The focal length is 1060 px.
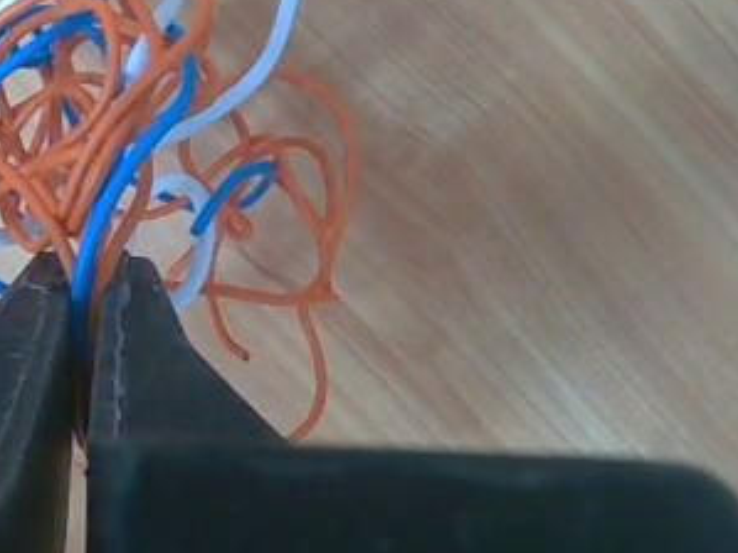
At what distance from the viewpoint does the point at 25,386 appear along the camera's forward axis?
9.4cm

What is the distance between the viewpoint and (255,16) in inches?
7.99

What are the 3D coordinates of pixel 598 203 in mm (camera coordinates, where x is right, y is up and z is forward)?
(41, 14, 213)

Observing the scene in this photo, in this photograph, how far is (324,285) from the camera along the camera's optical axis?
221 mm

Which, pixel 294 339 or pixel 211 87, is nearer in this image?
pixel 211 87

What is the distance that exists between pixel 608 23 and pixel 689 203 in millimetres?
37

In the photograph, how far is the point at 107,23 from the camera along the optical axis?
0.149m

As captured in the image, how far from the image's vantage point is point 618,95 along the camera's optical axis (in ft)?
0.674

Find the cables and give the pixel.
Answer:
[97, 99]

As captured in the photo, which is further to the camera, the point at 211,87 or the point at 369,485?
the point at 211,87

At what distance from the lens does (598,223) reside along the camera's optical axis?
0.215m

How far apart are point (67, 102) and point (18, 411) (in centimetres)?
7.5

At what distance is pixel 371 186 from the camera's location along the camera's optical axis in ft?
0.704

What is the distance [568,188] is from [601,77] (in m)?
0.022

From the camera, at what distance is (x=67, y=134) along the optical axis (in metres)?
0.142

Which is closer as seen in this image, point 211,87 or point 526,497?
point 526,497

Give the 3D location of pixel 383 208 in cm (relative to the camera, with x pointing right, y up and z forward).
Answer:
(0.2, 1.4, 21.6)

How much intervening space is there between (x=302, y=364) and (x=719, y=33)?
0.332ft
